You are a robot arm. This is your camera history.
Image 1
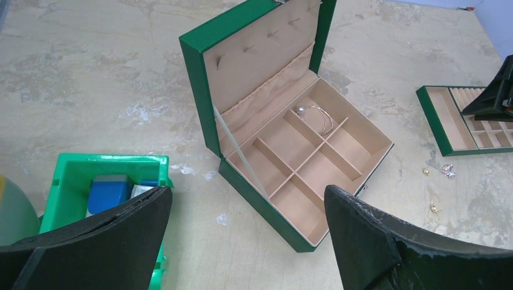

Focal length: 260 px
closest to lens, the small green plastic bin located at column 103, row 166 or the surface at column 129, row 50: the small green plastic bin located at column 103, row 166
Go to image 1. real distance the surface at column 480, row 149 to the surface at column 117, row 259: 25.7 in
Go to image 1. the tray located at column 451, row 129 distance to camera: 21.4 in
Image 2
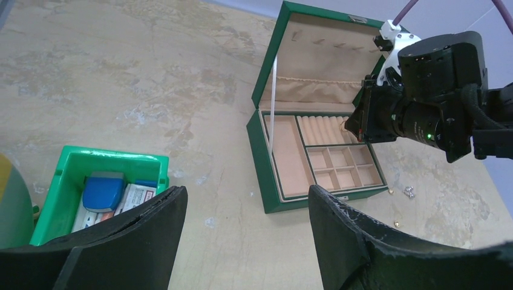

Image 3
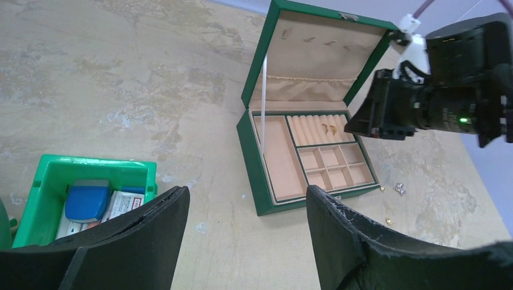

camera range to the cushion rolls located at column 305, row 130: 18.6 in
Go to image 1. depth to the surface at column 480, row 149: 20.4 in
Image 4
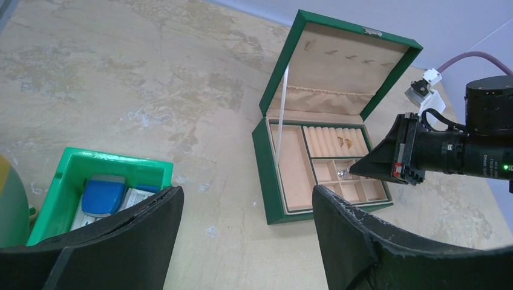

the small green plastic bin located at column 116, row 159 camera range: 12.0 in
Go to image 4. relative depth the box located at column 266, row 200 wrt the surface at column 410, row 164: 2.6 in
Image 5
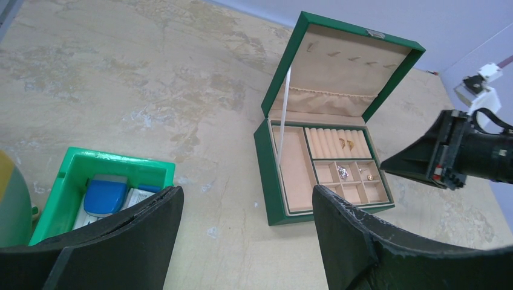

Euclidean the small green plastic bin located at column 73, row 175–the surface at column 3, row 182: 2.4 in
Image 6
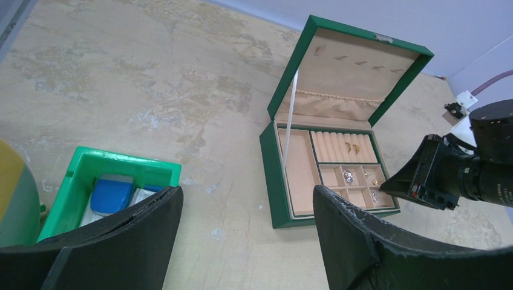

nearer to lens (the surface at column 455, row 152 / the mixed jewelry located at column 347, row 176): the surface at column 455, row 152
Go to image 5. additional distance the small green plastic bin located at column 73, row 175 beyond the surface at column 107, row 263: 8.7 in
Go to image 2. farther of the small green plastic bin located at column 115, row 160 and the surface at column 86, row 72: the surface at column 86, row 72
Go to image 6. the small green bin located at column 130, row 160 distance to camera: 12.3 in
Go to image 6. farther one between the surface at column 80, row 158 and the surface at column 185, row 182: the surface at column 185, row 182
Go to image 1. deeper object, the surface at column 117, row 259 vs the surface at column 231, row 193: the surface at column 231, row 193
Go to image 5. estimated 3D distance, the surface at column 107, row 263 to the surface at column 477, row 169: 15.6 in
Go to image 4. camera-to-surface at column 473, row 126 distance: 12.0 in
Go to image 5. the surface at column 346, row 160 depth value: 18.5 in
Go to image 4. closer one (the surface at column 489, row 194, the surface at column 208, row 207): the surface at column 208, row 207
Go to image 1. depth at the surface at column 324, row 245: 15.5 in
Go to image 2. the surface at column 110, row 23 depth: 19.6 in
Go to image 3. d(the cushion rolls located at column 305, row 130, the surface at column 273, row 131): 2.5 in
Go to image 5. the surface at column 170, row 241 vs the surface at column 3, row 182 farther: the surface at column 3, row 182
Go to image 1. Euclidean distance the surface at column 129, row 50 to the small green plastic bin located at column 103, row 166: 9.6 in
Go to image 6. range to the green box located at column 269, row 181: 17.4 in
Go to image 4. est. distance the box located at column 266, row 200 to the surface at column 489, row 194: 25.9 in
